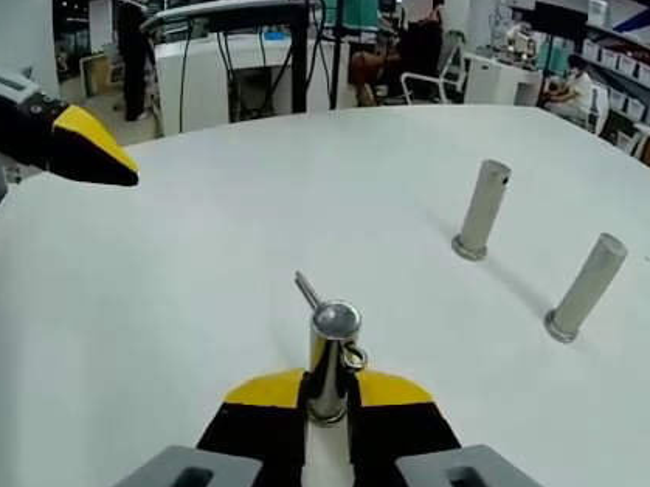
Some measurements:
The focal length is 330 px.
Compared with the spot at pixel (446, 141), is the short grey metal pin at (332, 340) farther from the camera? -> no
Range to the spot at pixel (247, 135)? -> 36.5cm
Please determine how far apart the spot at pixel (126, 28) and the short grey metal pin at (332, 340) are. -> 342.7cm
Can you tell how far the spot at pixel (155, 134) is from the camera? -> 238.0cm
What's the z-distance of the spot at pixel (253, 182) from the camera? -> 27.2cm
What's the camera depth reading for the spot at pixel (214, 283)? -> 17.7cm
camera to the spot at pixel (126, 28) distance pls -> 216.2cm
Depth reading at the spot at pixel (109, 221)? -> 21.8cm
